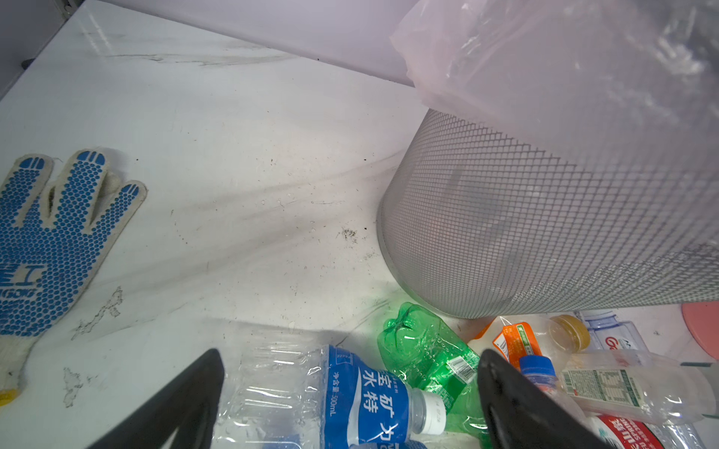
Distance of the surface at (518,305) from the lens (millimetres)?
238 millimetres.
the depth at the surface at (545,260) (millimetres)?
168 millimetres.
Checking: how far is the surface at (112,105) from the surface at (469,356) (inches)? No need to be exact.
20 inches.
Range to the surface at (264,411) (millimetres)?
231 millimetres.
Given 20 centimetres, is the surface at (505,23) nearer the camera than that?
Yes.
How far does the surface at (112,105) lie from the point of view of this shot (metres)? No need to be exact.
0.32 metres.
